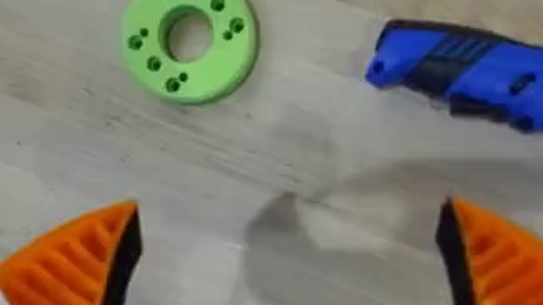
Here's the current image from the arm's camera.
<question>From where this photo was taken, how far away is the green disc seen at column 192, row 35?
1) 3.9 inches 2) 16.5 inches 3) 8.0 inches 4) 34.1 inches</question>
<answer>2</answer>
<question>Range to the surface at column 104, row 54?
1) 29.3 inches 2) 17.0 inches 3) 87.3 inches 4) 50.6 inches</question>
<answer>2</answer>
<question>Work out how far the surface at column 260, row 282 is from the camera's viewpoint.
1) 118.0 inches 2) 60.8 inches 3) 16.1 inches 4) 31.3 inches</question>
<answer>3</answer>
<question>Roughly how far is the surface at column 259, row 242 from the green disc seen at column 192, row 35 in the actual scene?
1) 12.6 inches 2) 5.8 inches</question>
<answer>2</answer>
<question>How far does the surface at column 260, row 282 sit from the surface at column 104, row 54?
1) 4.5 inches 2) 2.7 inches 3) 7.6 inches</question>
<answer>3</answer>
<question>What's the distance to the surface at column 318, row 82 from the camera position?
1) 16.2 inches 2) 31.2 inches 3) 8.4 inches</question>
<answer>1</answer>
